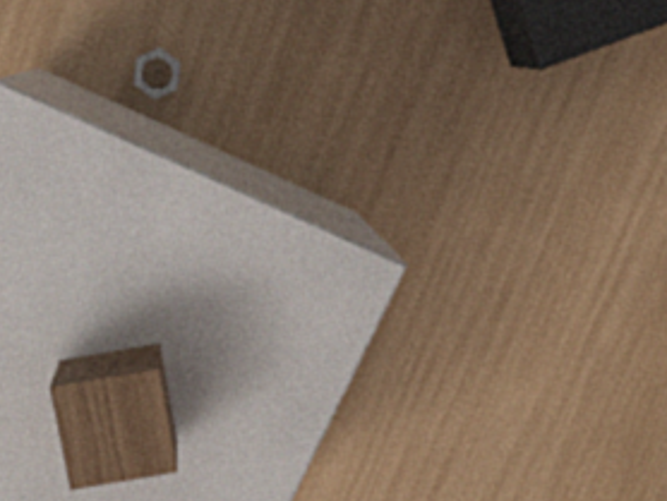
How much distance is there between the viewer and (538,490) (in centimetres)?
41.8

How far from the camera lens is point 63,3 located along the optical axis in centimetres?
37.5

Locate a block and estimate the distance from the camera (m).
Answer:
[113,418], 0.279 m

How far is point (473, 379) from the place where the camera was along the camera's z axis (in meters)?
0.409

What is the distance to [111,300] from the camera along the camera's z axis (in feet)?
0.982

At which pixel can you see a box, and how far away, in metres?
(109, 276), 0.298 metres

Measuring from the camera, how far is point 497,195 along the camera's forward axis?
0.400 m

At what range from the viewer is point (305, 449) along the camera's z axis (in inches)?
12.24

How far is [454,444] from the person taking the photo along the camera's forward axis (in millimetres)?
412

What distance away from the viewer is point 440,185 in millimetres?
397

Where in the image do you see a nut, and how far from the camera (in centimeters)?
(149, 89), 37.5 centimeters
